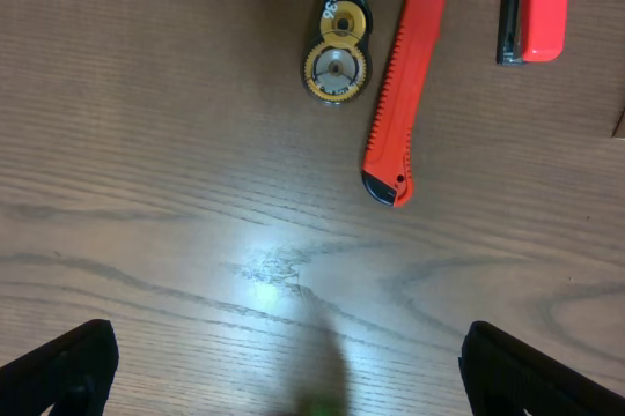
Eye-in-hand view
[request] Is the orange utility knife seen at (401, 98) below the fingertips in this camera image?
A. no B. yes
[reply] A.
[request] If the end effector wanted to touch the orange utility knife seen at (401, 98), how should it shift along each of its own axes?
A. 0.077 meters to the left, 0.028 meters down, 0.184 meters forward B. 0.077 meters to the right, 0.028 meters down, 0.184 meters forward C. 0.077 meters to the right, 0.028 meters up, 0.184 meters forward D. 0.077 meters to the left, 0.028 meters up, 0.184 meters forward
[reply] C.
